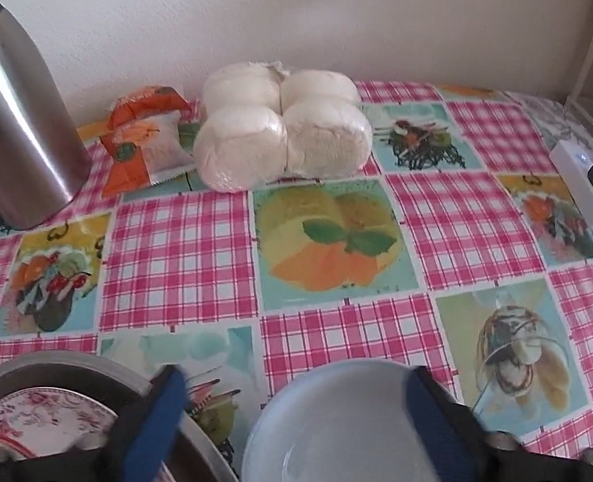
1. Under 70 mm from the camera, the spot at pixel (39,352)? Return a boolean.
False
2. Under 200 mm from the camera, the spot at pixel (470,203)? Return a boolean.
False
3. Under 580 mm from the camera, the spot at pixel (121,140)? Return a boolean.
True
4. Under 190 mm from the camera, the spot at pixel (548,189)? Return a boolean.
False
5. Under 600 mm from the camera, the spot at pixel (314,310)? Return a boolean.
True
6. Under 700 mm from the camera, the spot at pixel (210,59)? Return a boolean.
True
